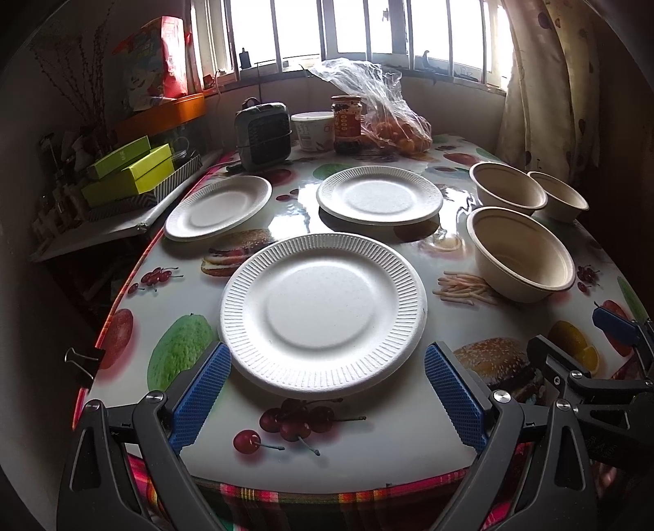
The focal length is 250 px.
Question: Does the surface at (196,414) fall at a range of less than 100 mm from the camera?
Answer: yep

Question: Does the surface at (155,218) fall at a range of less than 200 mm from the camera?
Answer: nope

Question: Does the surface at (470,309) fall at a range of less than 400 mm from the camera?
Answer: yep

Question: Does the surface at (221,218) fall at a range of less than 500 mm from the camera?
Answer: yep

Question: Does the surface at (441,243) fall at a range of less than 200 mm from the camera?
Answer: nope

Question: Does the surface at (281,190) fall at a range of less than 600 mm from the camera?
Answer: yep

